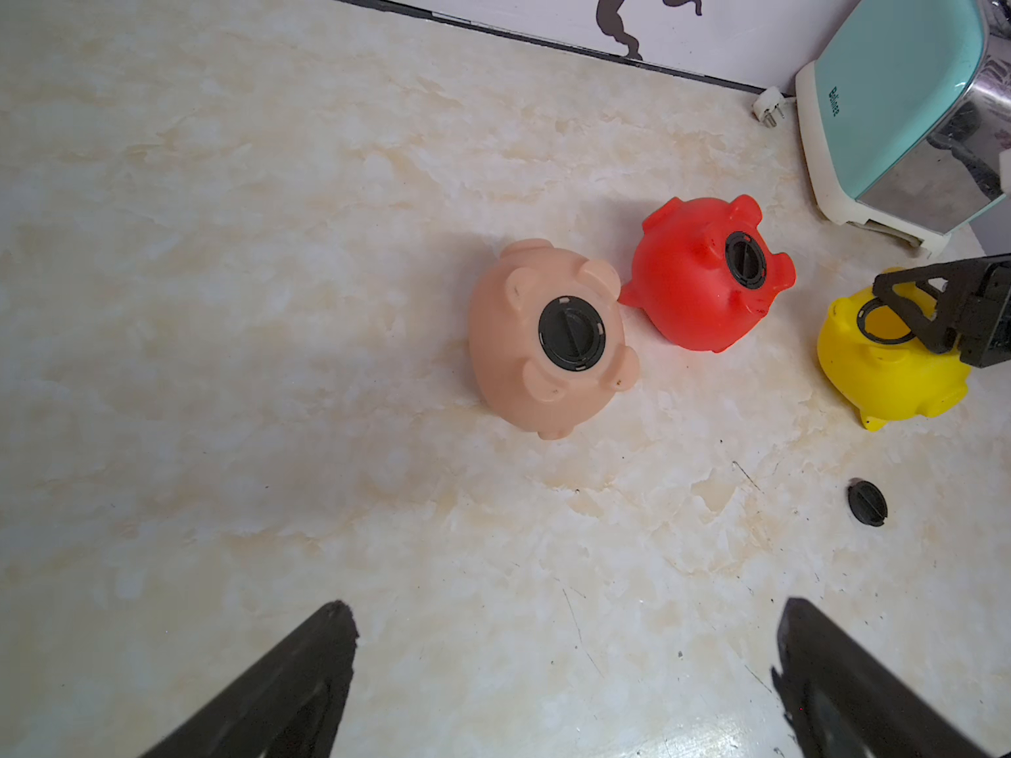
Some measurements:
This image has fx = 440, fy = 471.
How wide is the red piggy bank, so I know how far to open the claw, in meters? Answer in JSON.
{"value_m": 0.115}
